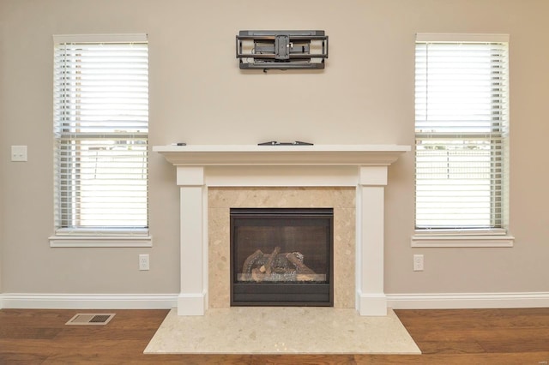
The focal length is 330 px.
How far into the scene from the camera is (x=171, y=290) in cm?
259

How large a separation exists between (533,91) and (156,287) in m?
3.27

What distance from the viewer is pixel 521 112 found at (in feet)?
8.39

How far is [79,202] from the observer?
2604mm

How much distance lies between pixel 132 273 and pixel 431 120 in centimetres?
260

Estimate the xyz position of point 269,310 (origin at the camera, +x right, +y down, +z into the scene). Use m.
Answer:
(-0.03, 0.95, 2.47)

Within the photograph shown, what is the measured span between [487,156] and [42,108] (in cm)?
345

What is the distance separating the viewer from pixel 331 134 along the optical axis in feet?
8.33

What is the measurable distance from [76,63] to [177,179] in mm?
1210

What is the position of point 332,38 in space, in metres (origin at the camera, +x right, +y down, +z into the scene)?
(0.44, -1.08, 2.52)

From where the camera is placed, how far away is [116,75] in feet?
8.41

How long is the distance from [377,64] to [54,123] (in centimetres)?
250

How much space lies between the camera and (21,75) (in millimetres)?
2539

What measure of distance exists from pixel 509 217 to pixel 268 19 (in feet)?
7.85

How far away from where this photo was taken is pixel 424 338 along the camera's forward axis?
7.03 feet

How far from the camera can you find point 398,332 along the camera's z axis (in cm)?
218

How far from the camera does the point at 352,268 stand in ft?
8.27

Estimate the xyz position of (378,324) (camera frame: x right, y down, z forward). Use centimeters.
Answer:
(71, 97, 229)
